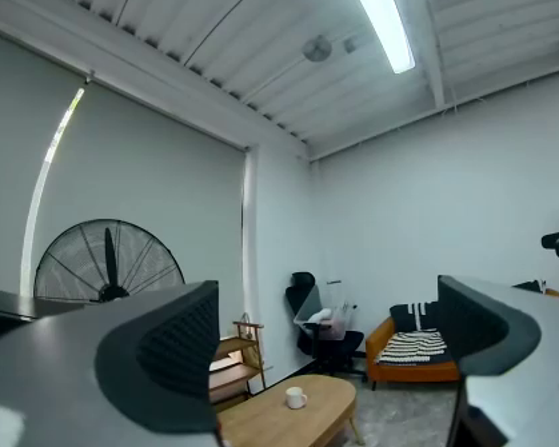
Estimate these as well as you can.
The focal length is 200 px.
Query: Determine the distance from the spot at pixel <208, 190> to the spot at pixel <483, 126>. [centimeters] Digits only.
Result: 307.0
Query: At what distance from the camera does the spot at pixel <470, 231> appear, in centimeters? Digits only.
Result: 146.2
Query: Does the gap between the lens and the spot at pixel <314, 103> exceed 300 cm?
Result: No
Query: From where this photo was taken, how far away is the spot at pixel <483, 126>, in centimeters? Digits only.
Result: 131.3
